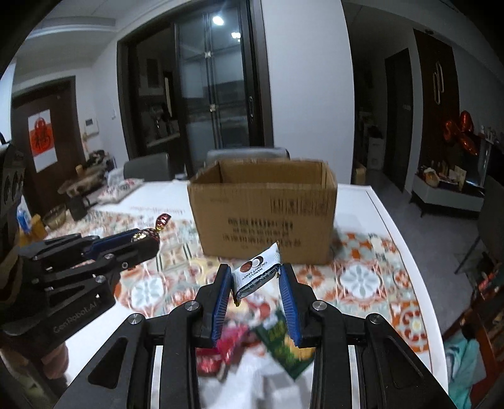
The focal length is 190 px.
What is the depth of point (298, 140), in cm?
130.7
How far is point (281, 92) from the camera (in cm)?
115.0
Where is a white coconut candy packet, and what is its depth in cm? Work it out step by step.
Location: (255, 272)
Endpoints: (248, 260), (264, 284)
Size in the image = √((264 − 248)² + (284 − 260)²) = 29 px
Real size ≈ 1.9 cm
Depth = focal length × real size ÷ size in the image = 190 × 1.9 ÷ 29 = 12.4 cm
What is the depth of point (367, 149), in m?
2.864
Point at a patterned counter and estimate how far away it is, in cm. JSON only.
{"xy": [371, 277], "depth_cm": 28.6}
